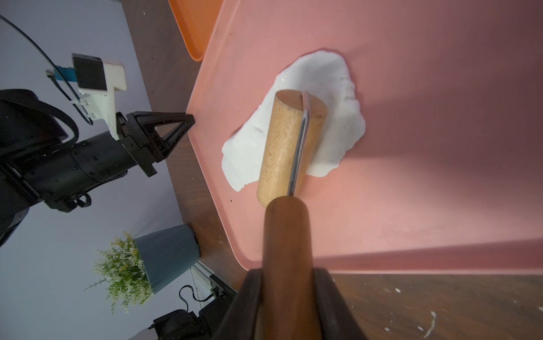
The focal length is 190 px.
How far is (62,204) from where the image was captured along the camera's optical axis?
0.26 m

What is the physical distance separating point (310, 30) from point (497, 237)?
0.545ft

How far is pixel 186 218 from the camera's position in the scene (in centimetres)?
52.3

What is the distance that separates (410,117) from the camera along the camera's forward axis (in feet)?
0.38

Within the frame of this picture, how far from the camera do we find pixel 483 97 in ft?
0.31

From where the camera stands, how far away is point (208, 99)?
0.27 meters

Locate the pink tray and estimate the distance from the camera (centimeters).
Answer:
(441, 147), 11.0 centimeters

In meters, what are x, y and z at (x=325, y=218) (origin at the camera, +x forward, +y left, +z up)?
(0.178, -0.047, -0.042)

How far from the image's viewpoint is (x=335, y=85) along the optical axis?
0.14m

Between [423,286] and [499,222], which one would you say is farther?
[423,286]

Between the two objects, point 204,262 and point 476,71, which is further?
point 204,262

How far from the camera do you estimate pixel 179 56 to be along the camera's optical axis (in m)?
0.32

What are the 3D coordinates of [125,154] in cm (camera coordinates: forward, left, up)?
(26.6, 21.1, 2.0)

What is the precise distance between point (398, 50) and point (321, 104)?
0.05 meters

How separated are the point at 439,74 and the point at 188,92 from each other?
1.122 ft

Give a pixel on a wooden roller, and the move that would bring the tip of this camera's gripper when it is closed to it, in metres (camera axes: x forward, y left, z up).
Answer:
(289, 141), offset (0.029, -0.009, 0.068)

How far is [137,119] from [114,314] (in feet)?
2.14

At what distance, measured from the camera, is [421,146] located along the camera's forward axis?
0.12 m

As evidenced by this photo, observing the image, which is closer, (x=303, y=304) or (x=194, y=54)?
(x=303, y=304)
